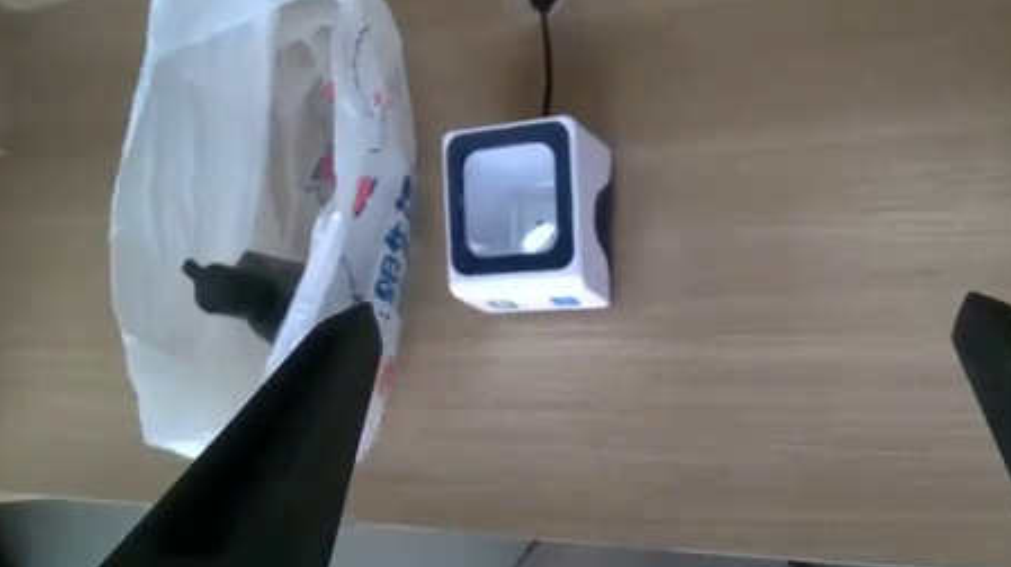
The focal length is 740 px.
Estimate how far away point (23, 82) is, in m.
0.719
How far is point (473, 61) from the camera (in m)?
0.546
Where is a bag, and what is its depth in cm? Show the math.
Pixel: (264, 172)
Edge pixels: (113, 208), (410, 208)
Size in the image = 410 − 113 = 297 px
True size ≈ 20.6 cm
Depth = focal length × true size / size in the image = 740 × 20.6 / 297 = 51.3 cm
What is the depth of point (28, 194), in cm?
70.3
